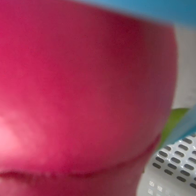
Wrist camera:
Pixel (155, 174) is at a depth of 9 inches.
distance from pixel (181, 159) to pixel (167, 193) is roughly 2 inches
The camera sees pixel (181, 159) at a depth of 9 inches.
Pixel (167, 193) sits 9 inches from the camera.
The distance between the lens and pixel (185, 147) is 9 inches.
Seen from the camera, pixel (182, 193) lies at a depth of 9 inches.
